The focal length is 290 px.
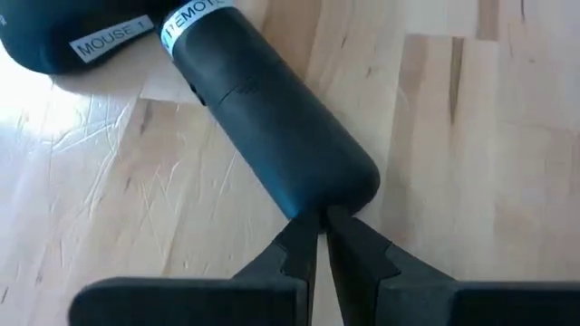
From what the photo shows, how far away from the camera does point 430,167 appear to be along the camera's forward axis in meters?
0.126

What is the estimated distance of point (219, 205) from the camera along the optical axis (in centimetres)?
13.3

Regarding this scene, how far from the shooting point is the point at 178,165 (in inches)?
5.56

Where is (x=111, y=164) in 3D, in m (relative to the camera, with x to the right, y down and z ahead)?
(-0.090, -0.001, 0.146)

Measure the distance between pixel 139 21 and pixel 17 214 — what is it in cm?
11.6

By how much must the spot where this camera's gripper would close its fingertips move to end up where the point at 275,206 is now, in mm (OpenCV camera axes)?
(-17, -1, 20)

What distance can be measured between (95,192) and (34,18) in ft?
0.294

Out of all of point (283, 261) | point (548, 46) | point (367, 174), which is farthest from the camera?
point (548, 46)

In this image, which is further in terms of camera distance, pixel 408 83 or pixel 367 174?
pixel 408 83

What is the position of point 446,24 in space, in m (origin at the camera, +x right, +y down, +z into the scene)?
(0.076, -0.070, 0.144)

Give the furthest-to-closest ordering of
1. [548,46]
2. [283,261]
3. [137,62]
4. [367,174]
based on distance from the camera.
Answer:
1. [137,62]
2. [548,46]
3. [367,174]
4. [283,261]

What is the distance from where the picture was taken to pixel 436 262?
0.116m

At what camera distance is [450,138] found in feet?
0.422

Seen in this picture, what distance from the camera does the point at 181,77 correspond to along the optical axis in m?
0.155

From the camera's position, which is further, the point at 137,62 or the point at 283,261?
the point at 137,62

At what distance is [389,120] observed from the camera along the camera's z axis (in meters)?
0.134

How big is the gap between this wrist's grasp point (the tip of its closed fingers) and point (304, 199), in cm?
0.8

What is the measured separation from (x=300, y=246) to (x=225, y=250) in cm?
6.7

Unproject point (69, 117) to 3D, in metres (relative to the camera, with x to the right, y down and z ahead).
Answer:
(-0.120, -0.026, 0.157)

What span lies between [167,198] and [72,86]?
0.091m

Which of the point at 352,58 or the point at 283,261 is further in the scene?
the point at 352,58

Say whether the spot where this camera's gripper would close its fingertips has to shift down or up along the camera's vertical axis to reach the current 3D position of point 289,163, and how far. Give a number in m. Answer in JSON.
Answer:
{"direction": "up", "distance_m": 0.020}

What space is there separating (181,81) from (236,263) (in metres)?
0.096

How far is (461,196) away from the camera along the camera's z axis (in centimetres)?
12.1

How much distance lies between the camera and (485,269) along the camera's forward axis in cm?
11.3

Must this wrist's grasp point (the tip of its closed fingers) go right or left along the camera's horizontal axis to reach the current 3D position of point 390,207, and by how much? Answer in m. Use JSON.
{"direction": "right", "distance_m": 0.031}

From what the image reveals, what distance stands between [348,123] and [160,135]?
93mm
